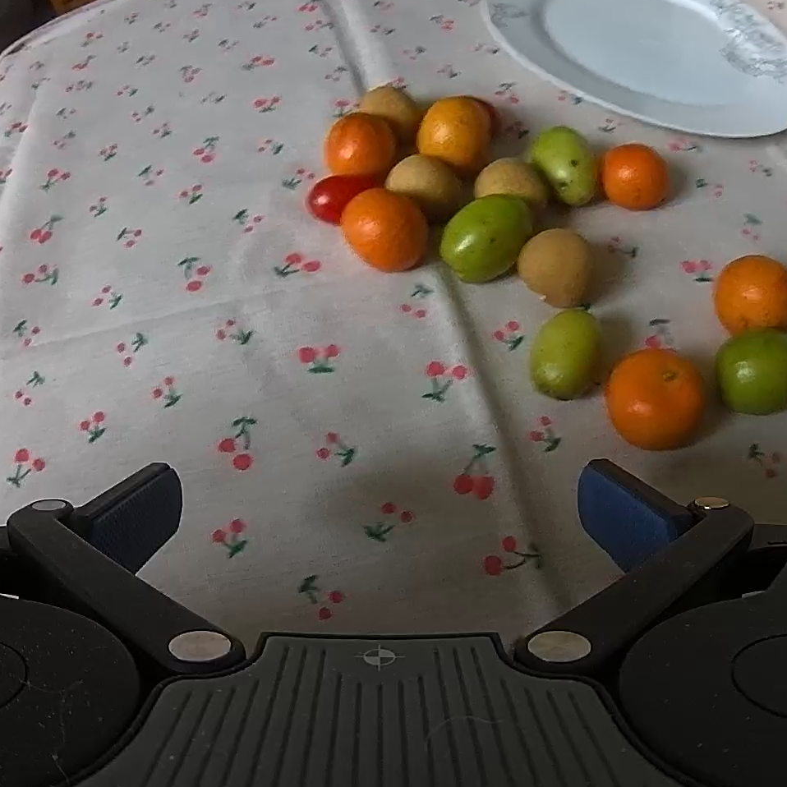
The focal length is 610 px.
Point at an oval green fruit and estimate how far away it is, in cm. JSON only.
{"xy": [564, 353], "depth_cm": 18.4}
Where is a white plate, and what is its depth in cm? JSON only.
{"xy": [652, 48], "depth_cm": 30.7}
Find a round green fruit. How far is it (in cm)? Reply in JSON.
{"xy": [758, 368], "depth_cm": 16.9}
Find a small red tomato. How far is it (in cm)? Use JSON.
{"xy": [336, 197], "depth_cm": 23.4}
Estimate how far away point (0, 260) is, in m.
0.247
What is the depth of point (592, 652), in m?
0.059
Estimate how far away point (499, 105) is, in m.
0.285
